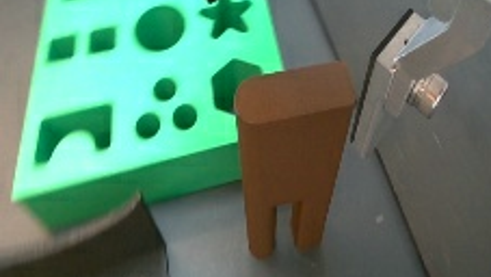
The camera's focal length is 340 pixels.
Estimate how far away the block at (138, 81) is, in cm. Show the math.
True size ≈ 23.0 cm
Edge pixels: (29, 101), (280, 56)
Size in pixels = √((280 - 29)² + (101 - 56)²) = 255 px
Distance from the camera = focal length × true size / size in pixels = 340 × 23.0 / 255 = 30.7 cm
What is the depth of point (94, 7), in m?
0.356
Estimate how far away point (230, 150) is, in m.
0.288
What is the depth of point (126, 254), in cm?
27.1
